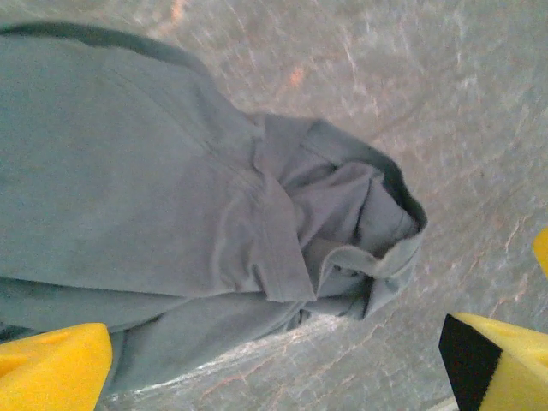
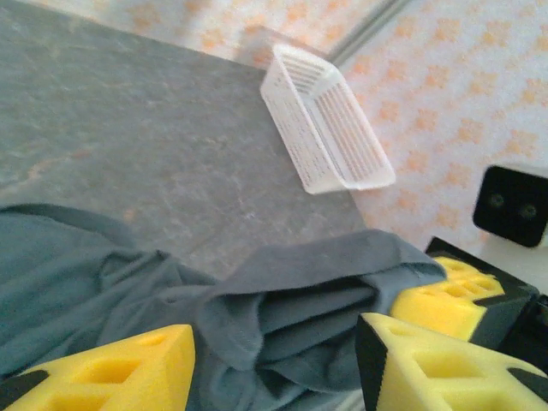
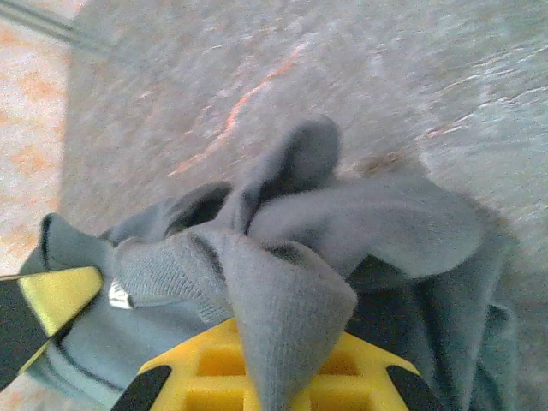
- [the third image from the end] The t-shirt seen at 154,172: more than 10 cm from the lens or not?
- Yes.
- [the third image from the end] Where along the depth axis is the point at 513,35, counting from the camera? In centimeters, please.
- 38.7 cm.
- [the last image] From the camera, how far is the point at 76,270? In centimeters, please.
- 20.1 cm.
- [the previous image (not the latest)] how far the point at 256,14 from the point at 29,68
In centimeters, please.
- 41.8 cm.
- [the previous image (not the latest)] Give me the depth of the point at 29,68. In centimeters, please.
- 43.2 cm.
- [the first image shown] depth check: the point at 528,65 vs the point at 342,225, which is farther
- The point at 528,65.
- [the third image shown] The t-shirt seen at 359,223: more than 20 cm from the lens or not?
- No.
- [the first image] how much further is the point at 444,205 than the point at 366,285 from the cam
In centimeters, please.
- 6.0 cm.
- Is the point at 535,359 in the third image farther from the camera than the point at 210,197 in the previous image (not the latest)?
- No.
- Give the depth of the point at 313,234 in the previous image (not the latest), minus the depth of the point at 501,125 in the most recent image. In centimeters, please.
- 51.2 cm.
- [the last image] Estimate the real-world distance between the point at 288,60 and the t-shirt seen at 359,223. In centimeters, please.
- 17.2 cm.
